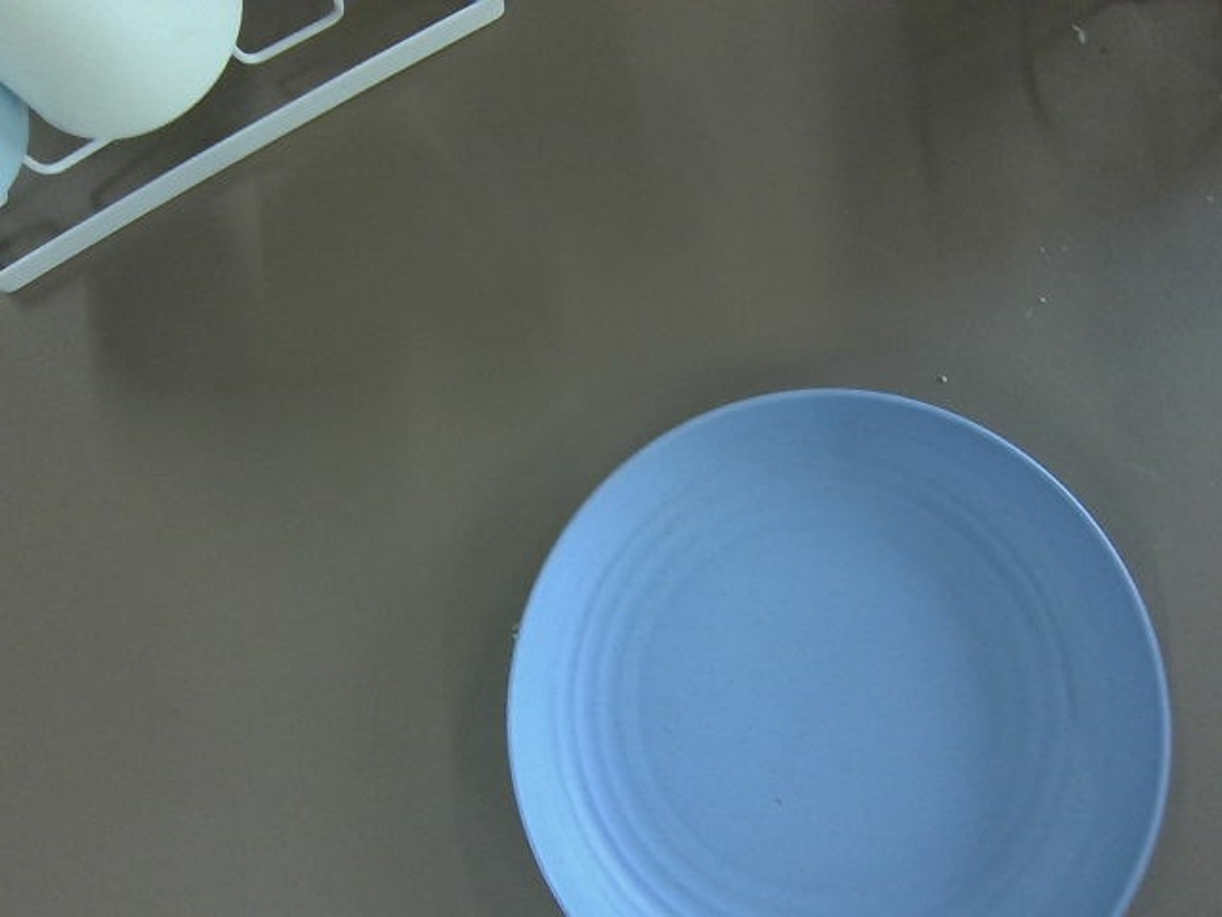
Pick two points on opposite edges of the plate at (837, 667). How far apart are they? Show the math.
Actual span ≈ 22.7 cm
Edges: (514, 653), (1158, 653)
Span in pixels = 1158 − 514 = 644 px
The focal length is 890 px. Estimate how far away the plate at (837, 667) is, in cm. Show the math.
Depth = focal length × actual span / span in pixels = 890 × 22.7 / 644 = 31.4 cm
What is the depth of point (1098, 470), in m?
0.337
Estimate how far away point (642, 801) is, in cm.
32.4
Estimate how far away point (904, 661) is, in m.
0.329
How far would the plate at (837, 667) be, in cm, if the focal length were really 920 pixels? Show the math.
Depth = focal length × actual span / span in pixels = 920 × 22.7 / 644 = 32.4 cm
